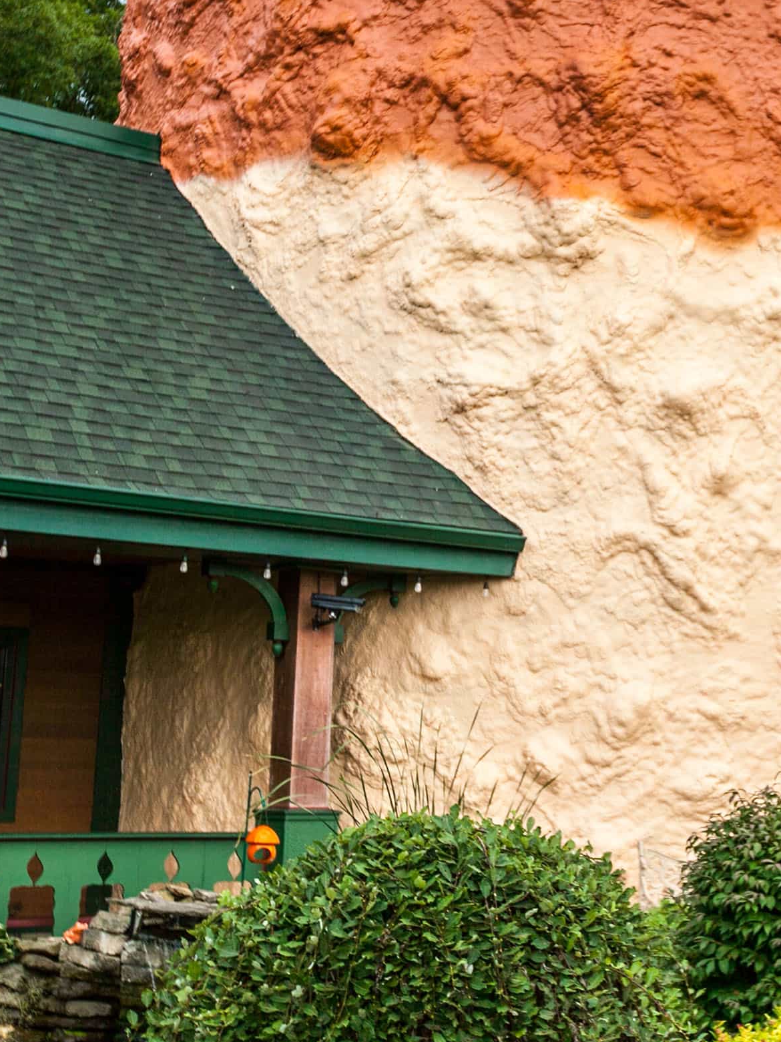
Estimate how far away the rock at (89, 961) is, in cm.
939.1
